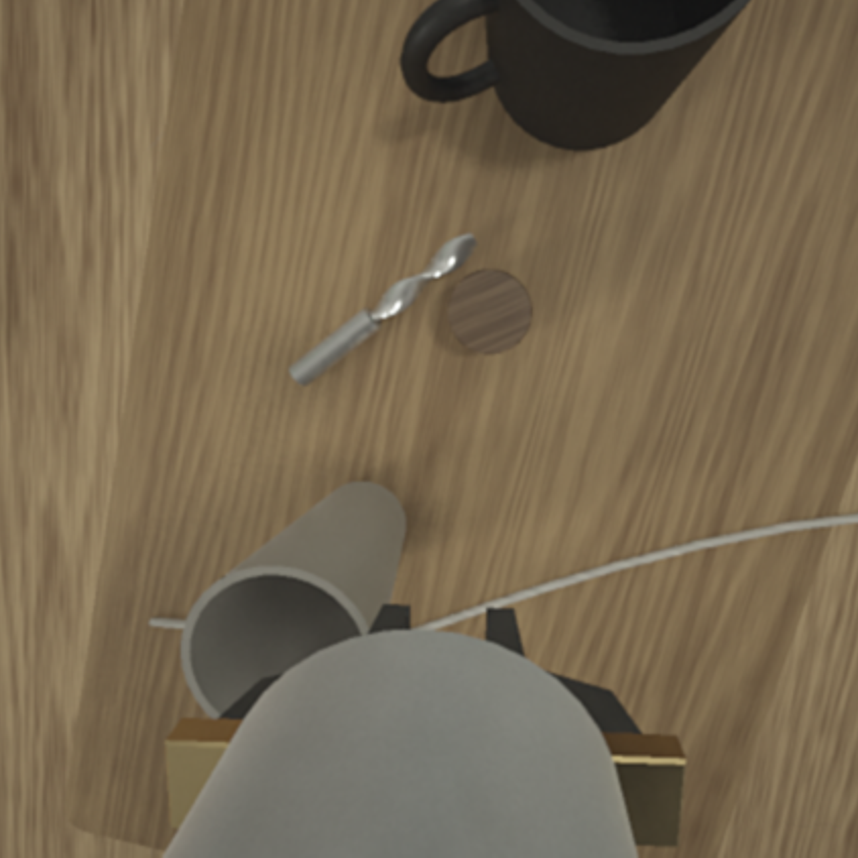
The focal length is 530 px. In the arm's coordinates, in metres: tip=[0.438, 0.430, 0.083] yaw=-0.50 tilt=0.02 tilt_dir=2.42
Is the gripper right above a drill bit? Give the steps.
Drill bit: at (385, 308)
Where the gripper would land: (475, 463)
Error right in the picture: about -0.045 m
Error up in the picture: about 0.078 m
Picture right, in the arm's axes = (cos(yaw), sin(yaw)) = (cos(-0.50), sin(-0.50)) = (0.878, -0.479)
Picture up, in the arm's axes = (-sin(yaw), cos(yaw)) = (0.479, 0.878)
Move = error right * picture right + error up * picture up = -0.045 * (0.878, -0.479) + 0.078 * (0.479, 0.878) = (-0.002, 0.090) m
New position = tip + move = (0.438, 0.430) + (-0.002, 0.090) = (0.436, 0.520) m
Length of the move = sqrt((-0.002)^2 + 0.090^2) = 0.090 m
Lined up (within 0.02 m)? 0.090 >= 0.02, so no
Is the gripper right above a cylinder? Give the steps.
Cylinder: at (488, 312)
Where the gripper would land: (475, 463)
Error right in the picture: about 0.006 m
Error up in the picture: about 0.079 m
Picture right, in the arm's axes = (cos(yaw), sin(yaw)) = (cos(-0.50), sin(-0.50)) = (0.878, -0.479)
Picture up, in the arm's axes = (-sin(yaw), cos(yaw)) = (0.479, 0.878)
Move = error right * picture right + error up * picture up = 0.006 * (0.878, -0.479) + 0.079 * (0.479, 0.878) = (0.043, 0.066) m
New position = tip + move = (0.438, 0.430) + (0.043, 0.066) = (0.481, 0.496) m
Length of the move = sqrt(0.043^2 + 0.066^2) = 0.079 m
Lined up (within 0.02 m)? 0.079 >= 0.02, so no
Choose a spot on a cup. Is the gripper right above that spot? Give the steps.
Cup: at (293, 608)
Where the gripper would land: (475, 463)
Error right in the picture: about -0.076 m
Error up in the picture: about -0.053 m
Picture right, in the arm's axes = (cos(yaw), sin(yaw)) = (cos(-0.50), sin(-0.50)) = (0.878, -0.479)
Picture up, in the arm's axes = (-sin(yaw), cos(yaw)) = (0.479, 0.878)
Move = error right * picture right + error up * picture up = -0.076 * (0.878, -0.479) + (-0.053) * (0.479, 0.878) = (-0.092, -0.010) m
New position = tip + move = (0.438, 0.430) + (-0.092, -0.010) = (0.346, 0.420) m
Length of the move = sqrt((-0.092)^2 + (-0.010)^2) = 0.093 m
Lined up (within 0.02 m)? 0.093 >= 0.02, so no
